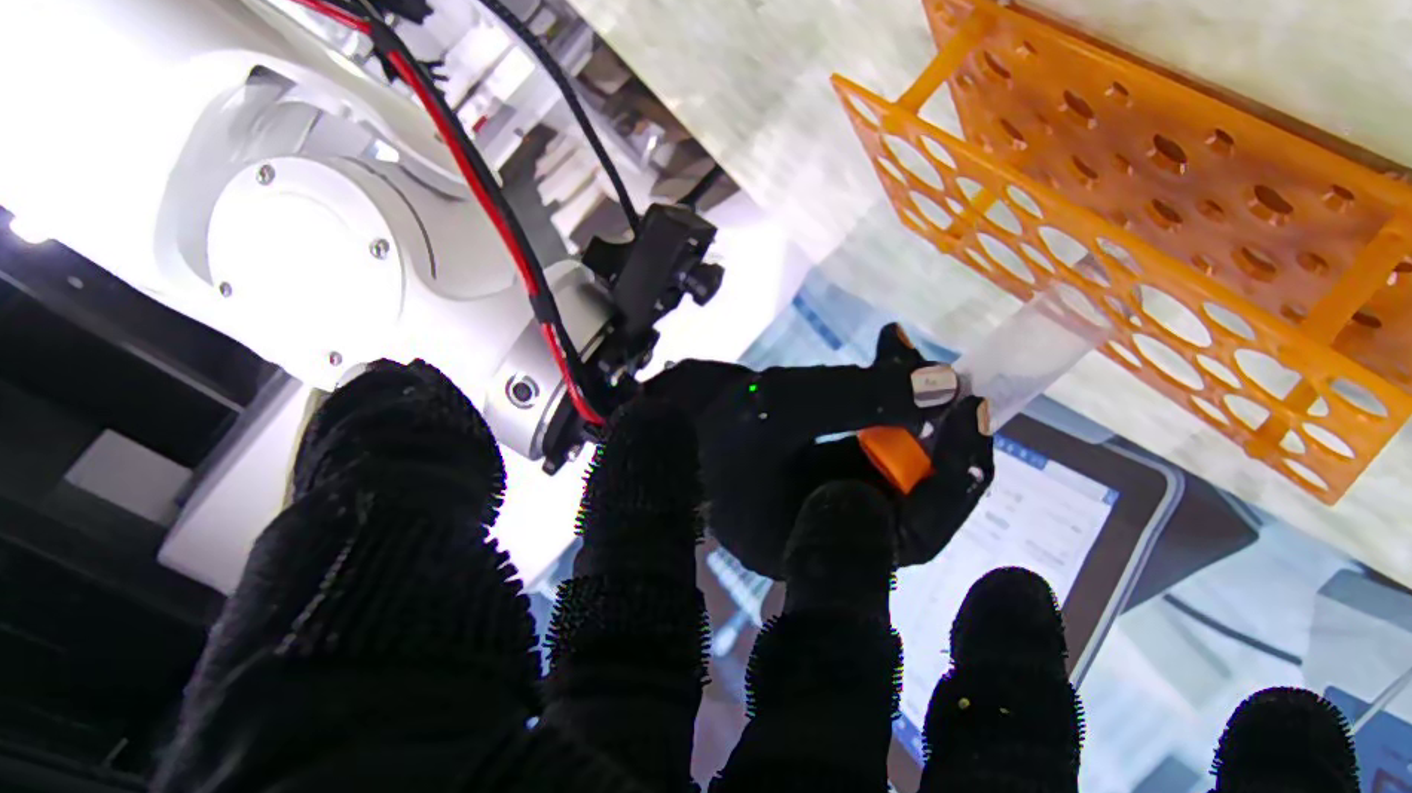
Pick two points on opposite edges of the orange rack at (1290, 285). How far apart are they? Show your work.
Actual size ≈ 8.3 cm
Edge pixels: (1089, 328), (1234, 100)
Apparent size = √((1234 - 1089)² + (328 - 100)²) = 270 px
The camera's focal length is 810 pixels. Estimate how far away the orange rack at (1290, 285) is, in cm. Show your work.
Depth = focal length × actual size / apparent size = 810 × 8.3 / 270 = 24.9 cm
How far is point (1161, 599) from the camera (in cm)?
68.5
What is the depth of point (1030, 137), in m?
0.316
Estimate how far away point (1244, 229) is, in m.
0.266
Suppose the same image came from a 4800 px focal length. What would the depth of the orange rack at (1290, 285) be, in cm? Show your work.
Depth = focal length × actual size / apparent size = 4800 × 8.3 / 270 = 147.6 cm
